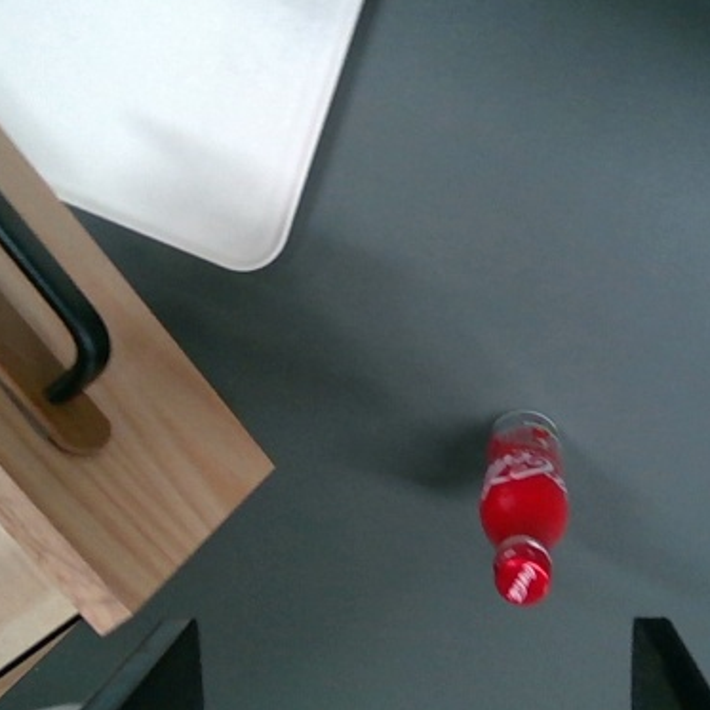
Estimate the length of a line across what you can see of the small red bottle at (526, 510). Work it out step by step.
Actual size ≈ 5.2 cm
Edges: (478, 510), (568, 510)
Apparent size = 568 - 478 = 90 px
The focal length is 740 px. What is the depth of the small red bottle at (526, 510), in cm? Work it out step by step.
Distance from the camera = focal length · actual size / apparent size = 740 · 5.2 / 90 = 42.8 cm
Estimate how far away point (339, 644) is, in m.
0.61
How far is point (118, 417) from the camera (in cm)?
28.9
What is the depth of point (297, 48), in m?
0.48
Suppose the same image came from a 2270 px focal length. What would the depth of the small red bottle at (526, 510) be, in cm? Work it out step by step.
Distance from the camera = focal length · actual size / apparent size = 2270 · 5.2 / 90 = 131.2 cm
